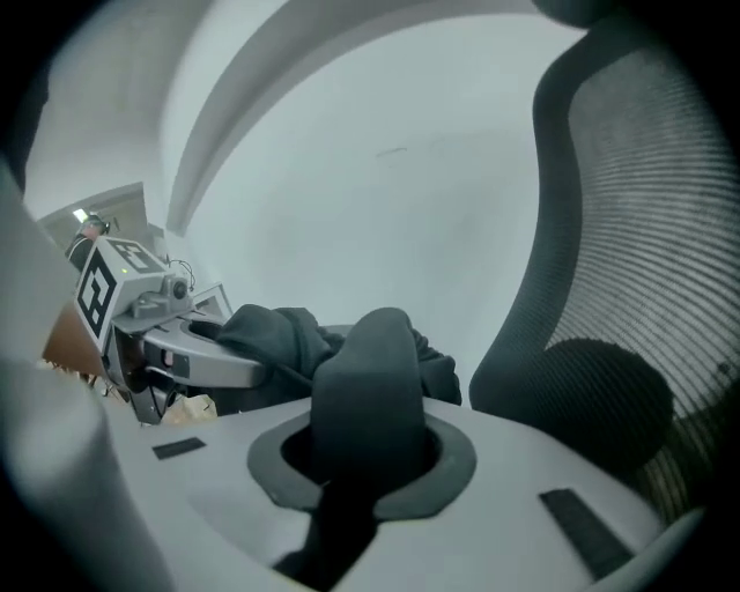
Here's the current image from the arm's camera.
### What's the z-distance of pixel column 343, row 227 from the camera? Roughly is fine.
16 inches

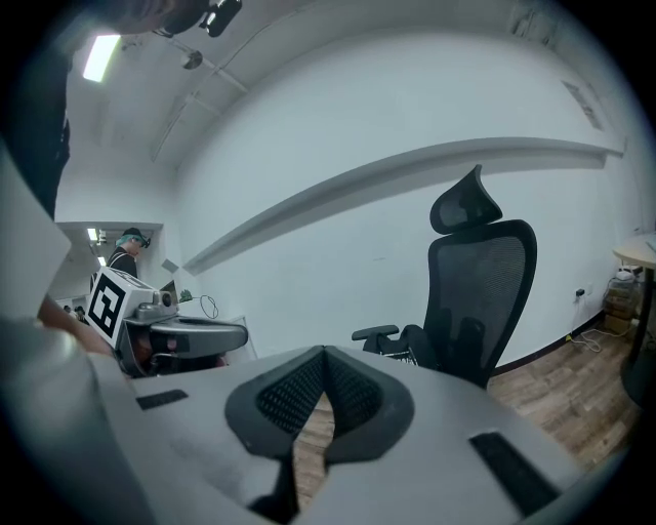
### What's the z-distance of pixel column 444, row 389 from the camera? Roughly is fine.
2 inches

